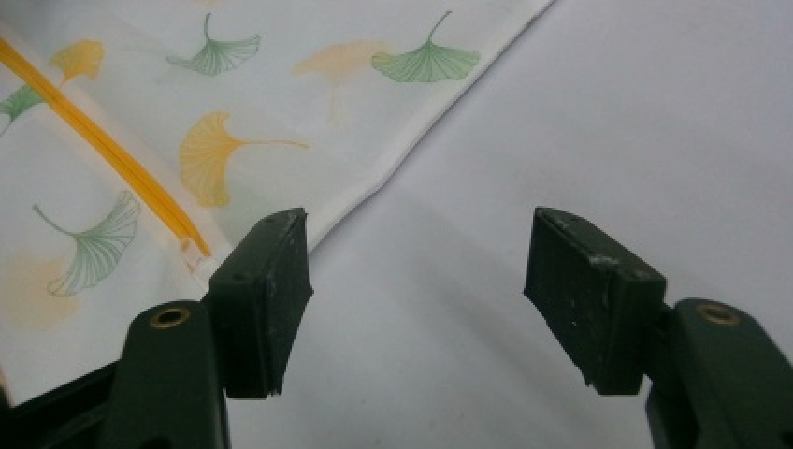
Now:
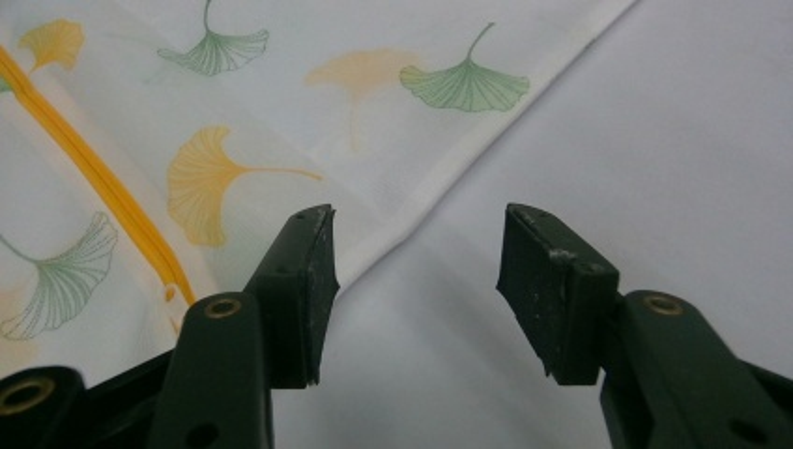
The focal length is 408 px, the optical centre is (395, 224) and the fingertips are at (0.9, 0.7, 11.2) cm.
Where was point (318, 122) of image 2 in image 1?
[304, 103]
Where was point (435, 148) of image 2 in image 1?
[401, 115]
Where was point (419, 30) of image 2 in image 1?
[387, 22]
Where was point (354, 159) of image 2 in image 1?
[334, 130]
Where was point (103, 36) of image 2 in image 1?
[120, 49]
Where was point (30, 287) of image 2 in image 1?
[71, 254]
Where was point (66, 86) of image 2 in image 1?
[91, 93]
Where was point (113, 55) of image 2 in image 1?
[129, 64]
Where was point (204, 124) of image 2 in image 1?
[208, 111]
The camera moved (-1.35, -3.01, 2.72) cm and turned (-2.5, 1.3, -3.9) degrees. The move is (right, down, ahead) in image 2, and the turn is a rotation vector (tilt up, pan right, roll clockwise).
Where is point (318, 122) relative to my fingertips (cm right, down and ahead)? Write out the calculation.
In image 1: (304, 103)
Lens distortion: small
With the camera's turn undone = (304, 103) rotated by (2.5, -1.3, 3.9) degrees = (302, 76)
Parallax in y = 76 - 122 = -46 px
Pixels from centre = 76 - 224 = -148 px
Depth = (focal length × move down - pixels from centre × move ahead) / parallax = (408 × (-3.01) - (-148) × 2.72) / (-46) = (-1228.08 - (-402.56)) / (-46) = -825.52 / (-46) = 17.9 cm
Right of the camera = (x - centre x) × depth / focal length = (318 - 395) × 17.9 / 408 = -3.4 cm
Down from the camera = (y - centre y) × depth / focal length = (122 - 224) × 17.9 / 408 = -4.5 cm
Offset = (right, down, depth) - fingertips = (-3.4, -4.5, 17.9) - (0.9, 0.7, 11.2) = (-4.3, -5.2, 6.7) cm
Between the fingers? no
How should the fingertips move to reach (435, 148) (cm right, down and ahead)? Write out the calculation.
In image 1: (401, 115)
Lens distortion: small
With the camera's turn undone = (401, 115) rotated by (2.5, -1.3, 3.9) degrees = (400, 96)
Parallax in y = 96 - 148 = -52 px
Pixels from centre = 96 - 224 = -128 px
Depth = (focal length × move down - pixels from centre × move ahead) / parallax = (408 × (-3.01) - (-128) × 2.72) / (-52) = (-1228.08 - (-348.16)) / (-52) = -879.92 / (-52) = 16.9 cm
Right of the camera = (x - centre x) × depth / focal length = (435 - 395) × 16.9 / 408 = 1.7 cm
Down from the camera = (y - centre y) × depth / focal length = (148 - 224) × 16.9 / 408 = -3.1 cm
Offset = (right, down, depth) - fingertips = (1.7, -3.1, 16.9) - (0.9, 0.7, 11.2) = (0.8, -3.8, 5.7) cm
Between the fingers? no
